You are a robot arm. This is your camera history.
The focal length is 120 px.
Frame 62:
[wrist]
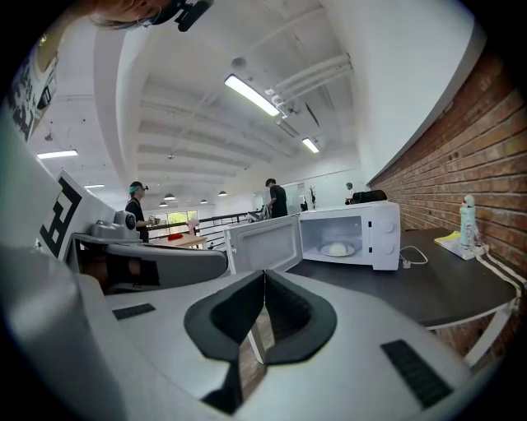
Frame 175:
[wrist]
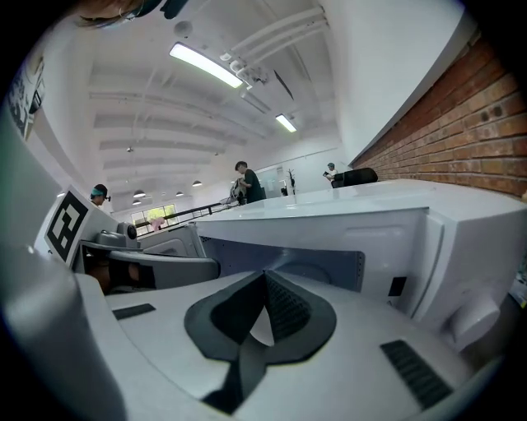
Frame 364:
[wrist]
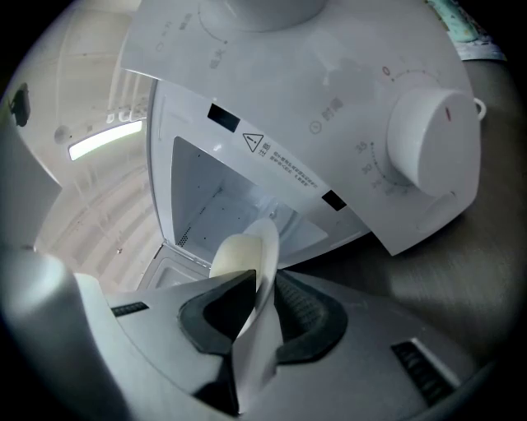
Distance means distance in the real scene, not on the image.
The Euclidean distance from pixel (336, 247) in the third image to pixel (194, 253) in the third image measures 0.31 m.
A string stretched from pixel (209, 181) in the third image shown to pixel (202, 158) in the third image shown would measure 0.12 m.
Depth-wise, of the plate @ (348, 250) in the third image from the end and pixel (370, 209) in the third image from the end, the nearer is pixel (370, 209) in the third image from the end.
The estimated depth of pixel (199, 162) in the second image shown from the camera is 4.76 m.
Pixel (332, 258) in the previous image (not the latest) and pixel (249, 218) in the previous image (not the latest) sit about 0.31 m from each other.
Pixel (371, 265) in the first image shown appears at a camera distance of 0.40 m.
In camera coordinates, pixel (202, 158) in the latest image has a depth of 0.21 m.
